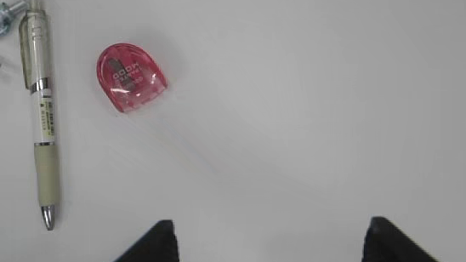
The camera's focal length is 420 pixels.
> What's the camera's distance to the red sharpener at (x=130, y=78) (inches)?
I'd say 10.7 inches.
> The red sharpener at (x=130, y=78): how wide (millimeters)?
The red sharpener at (x=130, y=78): about 37 millimeters.
